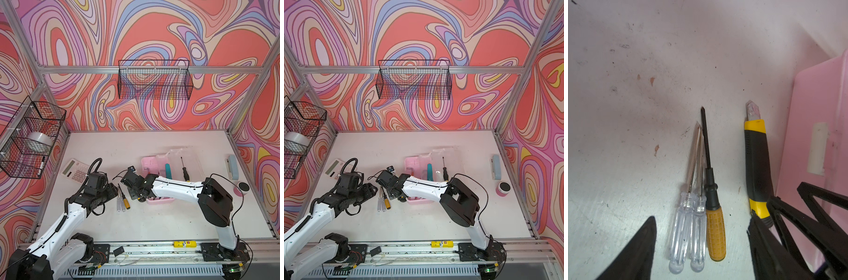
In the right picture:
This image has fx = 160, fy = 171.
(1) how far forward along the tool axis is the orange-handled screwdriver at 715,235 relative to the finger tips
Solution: About 48 millimeters
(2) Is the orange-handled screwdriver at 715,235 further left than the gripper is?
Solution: No
